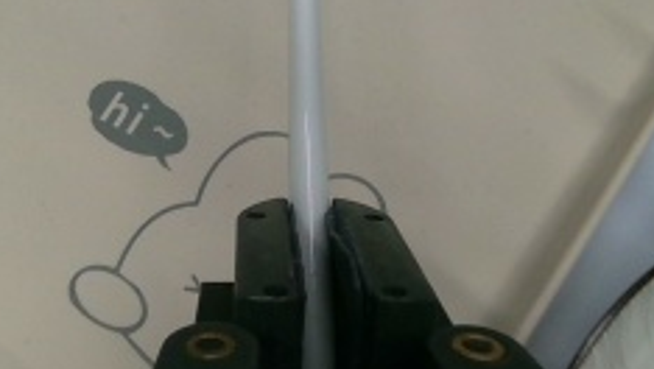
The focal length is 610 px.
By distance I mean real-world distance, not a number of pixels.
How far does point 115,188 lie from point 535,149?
11.3 cm

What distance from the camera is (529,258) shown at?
0.158 meters

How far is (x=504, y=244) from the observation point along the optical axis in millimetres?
159

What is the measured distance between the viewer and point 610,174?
0.164m

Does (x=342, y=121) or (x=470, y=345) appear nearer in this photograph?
(x=470, y=345)

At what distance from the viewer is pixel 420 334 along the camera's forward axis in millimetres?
79

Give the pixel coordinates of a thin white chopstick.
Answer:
(306,76)

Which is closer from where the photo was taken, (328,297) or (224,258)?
(328,297)

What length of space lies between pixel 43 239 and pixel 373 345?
0.109m

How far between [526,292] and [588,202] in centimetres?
2.9

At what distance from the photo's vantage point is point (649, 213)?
17.0cm

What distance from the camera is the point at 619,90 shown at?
180 millimetres

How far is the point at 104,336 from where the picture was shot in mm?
143

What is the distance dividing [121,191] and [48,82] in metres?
0.041

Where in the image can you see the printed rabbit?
[224,222]

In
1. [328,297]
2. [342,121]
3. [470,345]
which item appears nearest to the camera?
[470,345]

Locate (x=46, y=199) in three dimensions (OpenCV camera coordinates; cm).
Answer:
(-7.6, 0.4, 15.6)

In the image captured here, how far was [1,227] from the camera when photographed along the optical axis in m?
0.152

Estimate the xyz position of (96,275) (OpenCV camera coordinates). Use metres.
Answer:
(-0.059, 0.023, 0.149)
